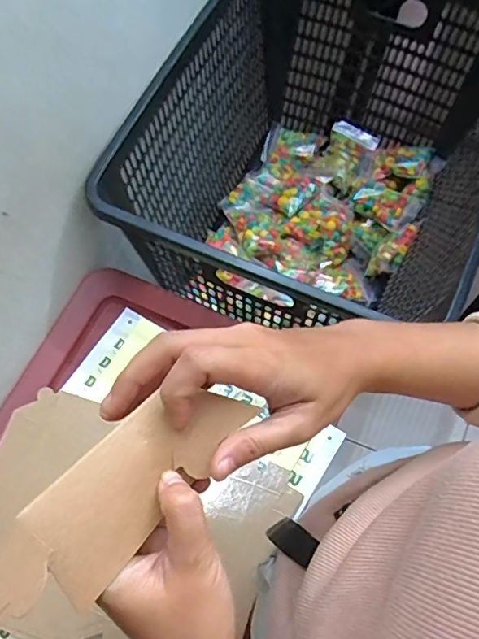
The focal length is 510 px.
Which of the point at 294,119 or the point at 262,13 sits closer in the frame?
the point at 262,13

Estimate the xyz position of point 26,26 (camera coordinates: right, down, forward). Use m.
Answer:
(-0.171, -0.231, 0.449)

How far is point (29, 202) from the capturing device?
1.723 ft

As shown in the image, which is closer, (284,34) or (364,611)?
(364,611)

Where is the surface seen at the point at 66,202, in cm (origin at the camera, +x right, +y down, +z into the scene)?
(-19.1, -12.5, 58.7)

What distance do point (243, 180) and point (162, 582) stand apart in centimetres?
87.6

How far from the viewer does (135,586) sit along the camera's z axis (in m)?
0.21

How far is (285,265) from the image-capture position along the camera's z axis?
0.89 m

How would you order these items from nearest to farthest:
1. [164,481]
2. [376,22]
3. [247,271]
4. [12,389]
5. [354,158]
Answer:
[164,481], [247,271], [12,389], [376,22], [354,158]

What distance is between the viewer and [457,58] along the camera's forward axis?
0.87 m

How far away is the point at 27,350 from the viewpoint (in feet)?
2.01

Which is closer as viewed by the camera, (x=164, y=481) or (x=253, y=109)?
(x=164, y=481)

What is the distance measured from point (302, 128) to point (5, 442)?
0.80 meters

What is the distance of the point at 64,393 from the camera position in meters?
0.61

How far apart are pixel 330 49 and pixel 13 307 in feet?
2.31

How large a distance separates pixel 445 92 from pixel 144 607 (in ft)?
3.08

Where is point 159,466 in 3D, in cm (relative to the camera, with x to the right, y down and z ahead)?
(-3.7, 7.0, 23.3)

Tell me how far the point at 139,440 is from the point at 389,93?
2.958 feet

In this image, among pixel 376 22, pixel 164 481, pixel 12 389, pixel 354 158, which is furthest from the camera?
pixel 354 158

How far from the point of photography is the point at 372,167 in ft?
3.21

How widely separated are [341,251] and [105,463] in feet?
2.41

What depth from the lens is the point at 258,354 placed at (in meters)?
0.24

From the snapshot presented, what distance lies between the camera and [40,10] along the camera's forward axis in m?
0.46
